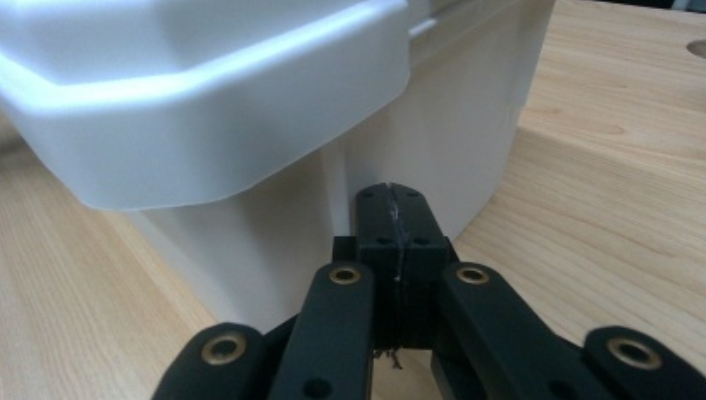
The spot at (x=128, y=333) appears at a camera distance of 0.17m.
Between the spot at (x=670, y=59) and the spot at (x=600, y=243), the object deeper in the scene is the spot at (x=670, y=59).
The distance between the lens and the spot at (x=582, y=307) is 0.16m.
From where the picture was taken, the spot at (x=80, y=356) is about 0.16m away.
